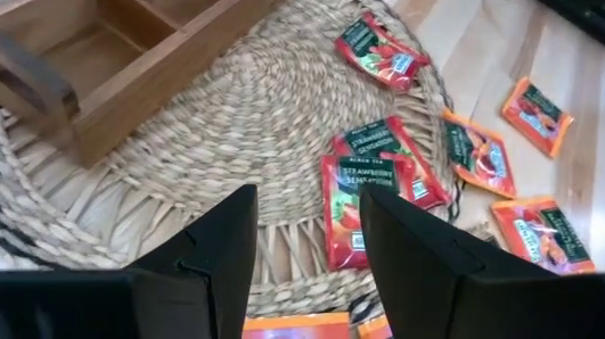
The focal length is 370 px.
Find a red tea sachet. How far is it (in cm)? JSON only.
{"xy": [370, 48], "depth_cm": 32.8}
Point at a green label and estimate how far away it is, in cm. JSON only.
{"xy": [555, 220], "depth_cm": 30.1}
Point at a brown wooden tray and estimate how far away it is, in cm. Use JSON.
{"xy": [89, 48], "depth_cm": 23.3}
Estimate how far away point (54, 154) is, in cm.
20.1
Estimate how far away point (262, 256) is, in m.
0.21
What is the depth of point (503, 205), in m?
0.29
